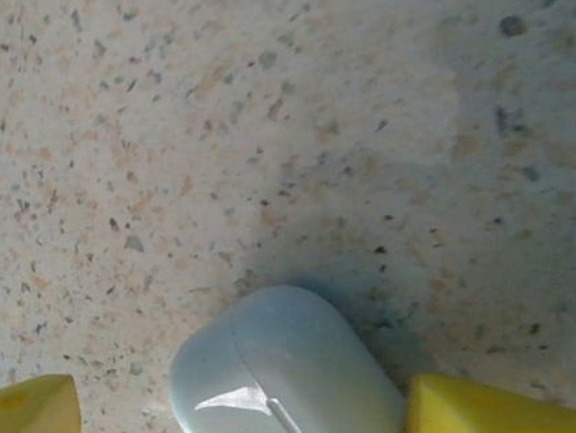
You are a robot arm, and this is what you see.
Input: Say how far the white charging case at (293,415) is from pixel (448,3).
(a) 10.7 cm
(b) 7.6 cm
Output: b
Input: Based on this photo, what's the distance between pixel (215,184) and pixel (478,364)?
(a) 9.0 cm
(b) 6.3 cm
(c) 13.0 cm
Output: b
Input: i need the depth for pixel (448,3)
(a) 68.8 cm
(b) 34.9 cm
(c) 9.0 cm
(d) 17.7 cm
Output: c
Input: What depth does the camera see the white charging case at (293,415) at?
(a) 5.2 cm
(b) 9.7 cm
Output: b
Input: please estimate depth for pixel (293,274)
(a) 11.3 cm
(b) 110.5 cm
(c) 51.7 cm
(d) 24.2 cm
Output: a
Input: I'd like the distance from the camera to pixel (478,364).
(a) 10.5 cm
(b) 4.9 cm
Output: a
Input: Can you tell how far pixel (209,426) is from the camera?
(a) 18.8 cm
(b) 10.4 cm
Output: b
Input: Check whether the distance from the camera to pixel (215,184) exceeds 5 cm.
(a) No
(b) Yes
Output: b
